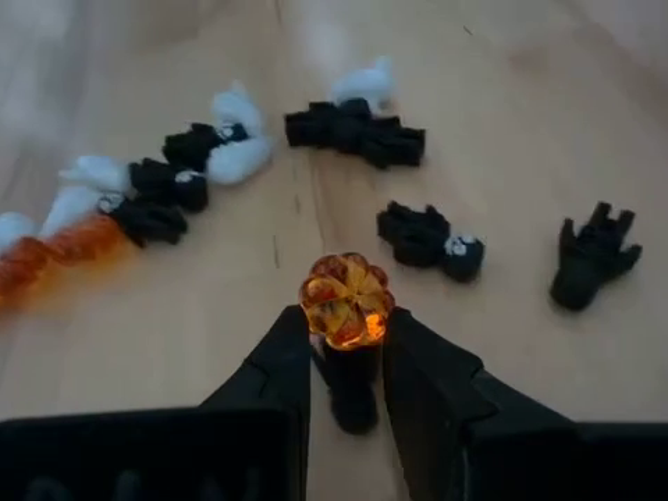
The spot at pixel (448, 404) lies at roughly 6.4 cm from the camera.
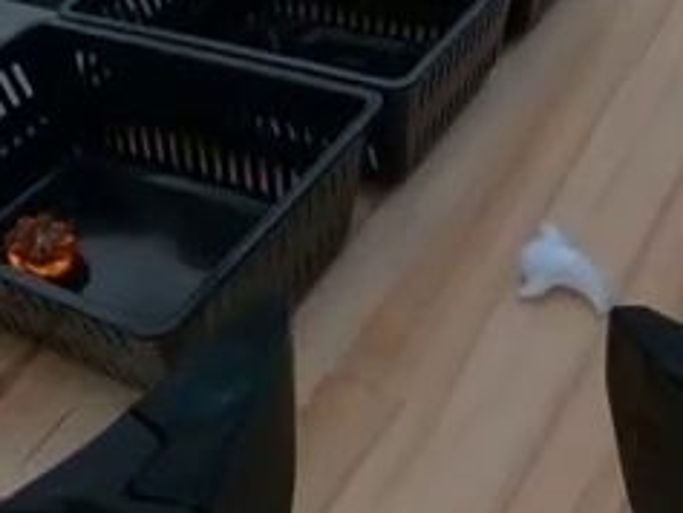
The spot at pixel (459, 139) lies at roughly 35.1 cm from the camera.
